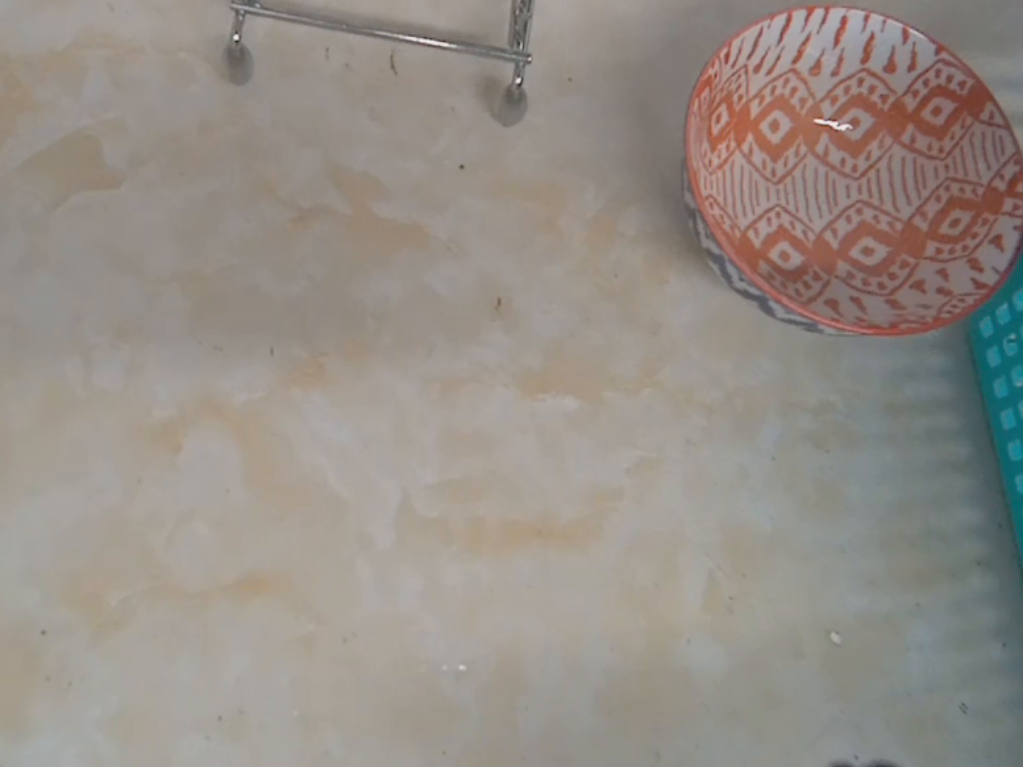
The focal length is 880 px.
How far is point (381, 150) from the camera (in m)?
0.351
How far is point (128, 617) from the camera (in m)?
0.294
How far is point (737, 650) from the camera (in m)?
0.298
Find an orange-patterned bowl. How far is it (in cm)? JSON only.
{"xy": [860, 196], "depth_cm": 33.9}
